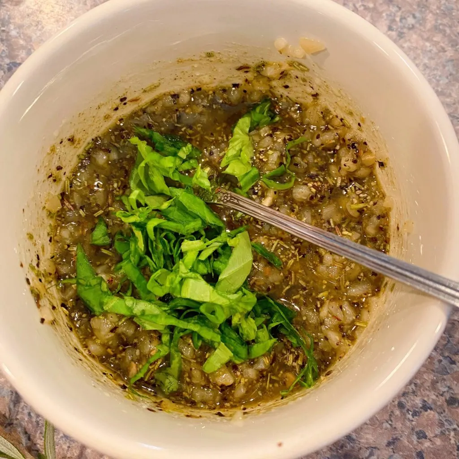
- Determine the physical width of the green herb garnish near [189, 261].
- Close to 2.2 inches.
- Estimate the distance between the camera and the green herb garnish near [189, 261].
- Looks like 6.1 inches.
